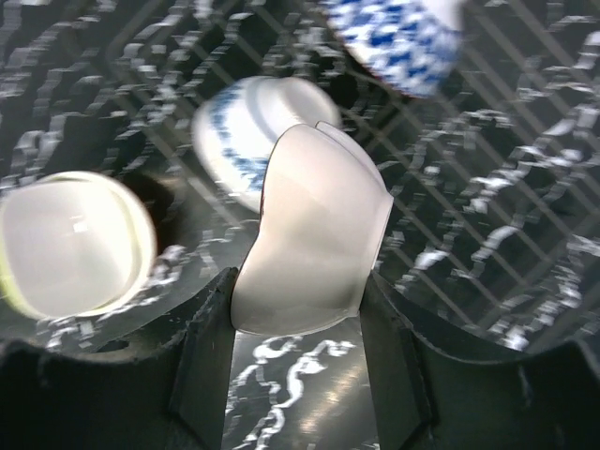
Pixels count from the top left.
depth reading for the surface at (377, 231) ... 12.5cm
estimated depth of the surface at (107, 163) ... 34.1cm
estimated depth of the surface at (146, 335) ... 9.5cm
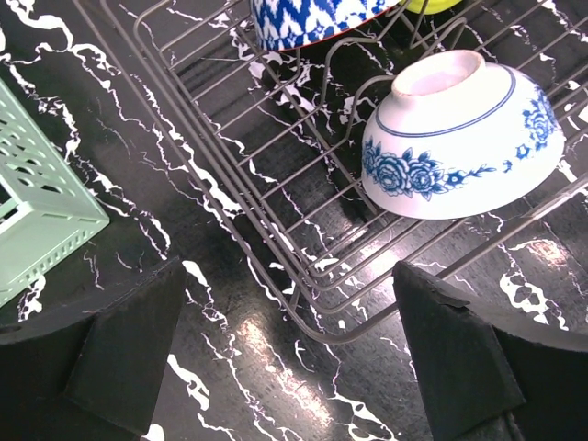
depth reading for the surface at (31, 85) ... 28.4cm
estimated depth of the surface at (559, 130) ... 19.3cm
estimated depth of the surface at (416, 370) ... 12.6cm
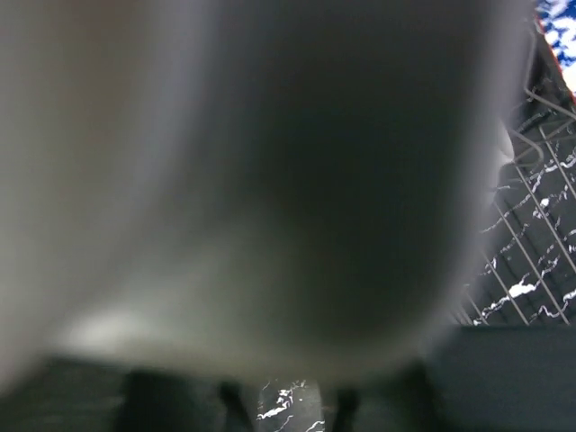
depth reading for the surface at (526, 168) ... 30.8cm
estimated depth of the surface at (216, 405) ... 6.6cm
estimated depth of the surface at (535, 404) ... 2.9cm
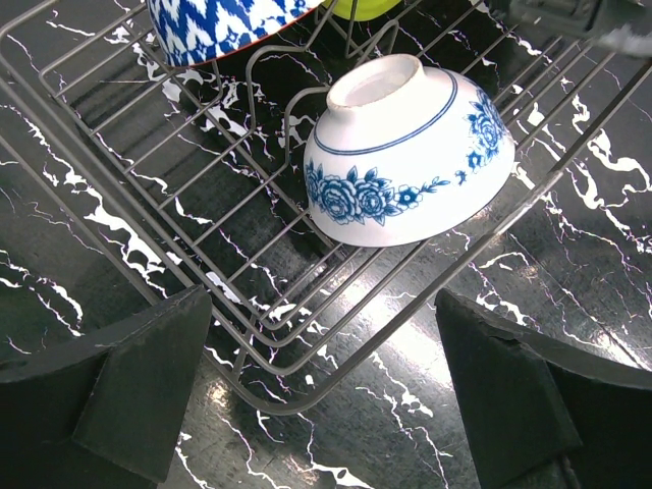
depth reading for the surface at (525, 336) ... 9.8cm
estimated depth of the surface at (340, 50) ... 29.2cm
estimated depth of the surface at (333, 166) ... 19.0cm
